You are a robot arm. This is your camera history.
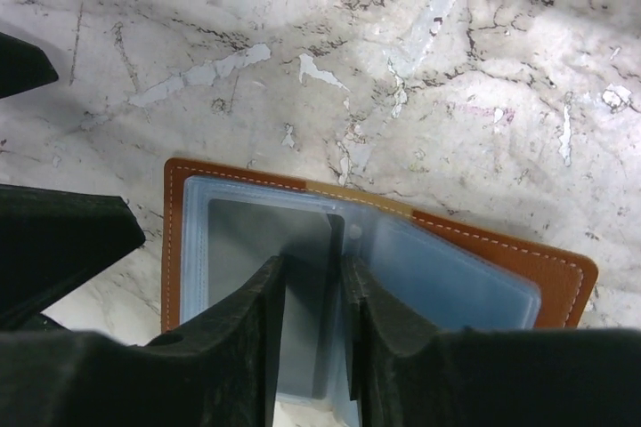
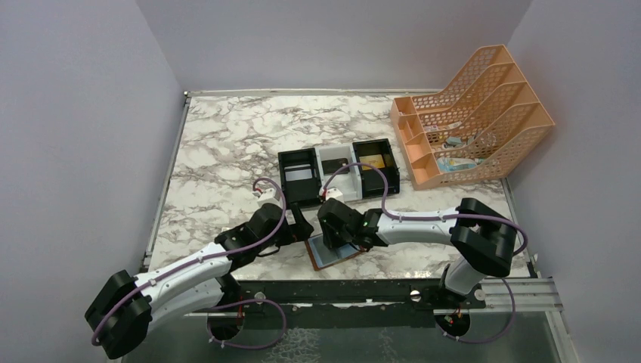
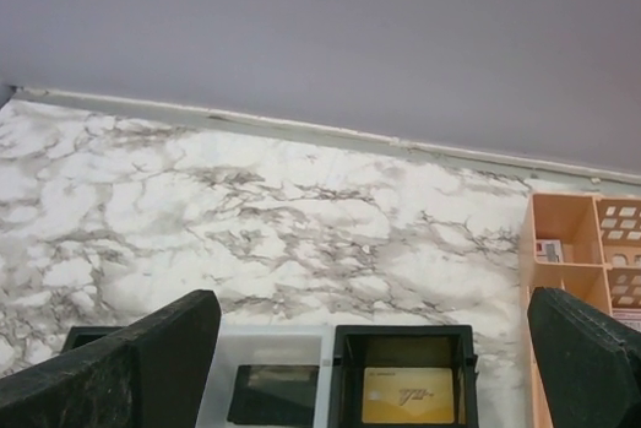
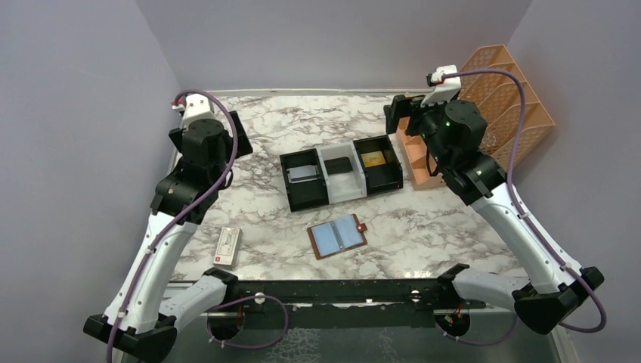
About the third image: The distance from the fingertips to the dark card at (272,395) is 39.7 cm.
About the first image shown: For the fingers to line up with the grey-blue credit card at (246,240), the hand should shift 2.7 cm to the left.
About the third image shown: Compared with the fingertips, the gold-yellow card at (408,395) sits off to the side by 1.8 cm to the right.
